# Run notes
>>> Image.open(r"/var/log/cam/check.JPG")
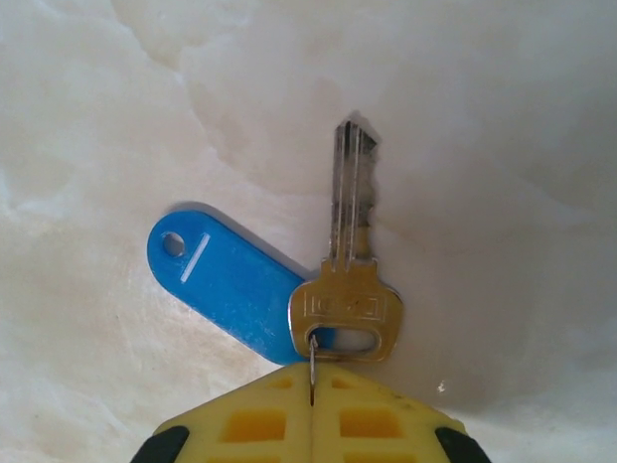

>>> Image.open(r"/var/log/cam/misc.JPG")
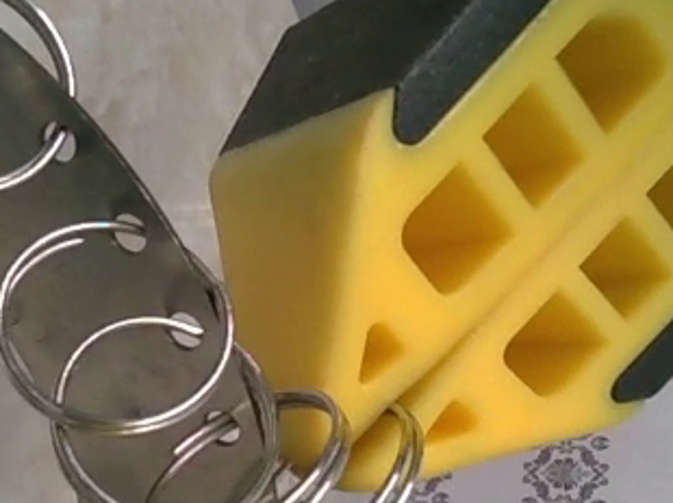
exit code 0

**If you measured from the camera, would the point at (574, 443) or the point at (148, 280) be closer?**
the point at (148, 280)

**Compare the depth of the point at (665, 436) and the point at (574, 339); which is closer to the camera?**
the point at (574, 339)

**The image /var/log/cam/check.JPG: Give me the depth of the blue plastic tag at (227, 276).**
9.2 cm

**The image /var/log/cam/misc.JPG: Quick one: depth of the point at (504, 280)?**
9.2 cm

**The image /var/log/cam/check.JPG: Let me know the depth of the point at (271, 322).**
9.2 cm

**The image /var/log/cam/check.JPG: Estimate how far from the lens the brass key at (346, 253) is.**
8.3 cm

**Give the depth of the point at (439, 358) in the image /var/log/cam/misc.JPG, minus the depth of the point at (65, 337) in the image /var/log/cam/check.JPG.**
-2.4 cm

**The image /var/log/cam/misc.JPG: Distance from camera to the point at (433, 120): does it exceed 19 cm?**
no

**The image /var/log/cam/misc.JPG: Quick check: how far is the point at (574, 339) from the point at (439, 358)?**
1.9 cm

